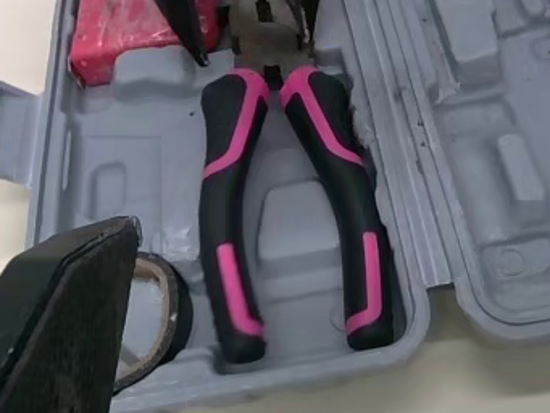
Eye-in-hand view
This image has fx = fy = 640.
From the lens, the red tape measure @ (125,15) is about 9.8 inches away.
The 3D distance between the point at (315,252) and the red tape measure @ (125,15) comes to 5.0 inches.
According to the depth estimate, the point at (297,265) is 7.8 inches from the camera.
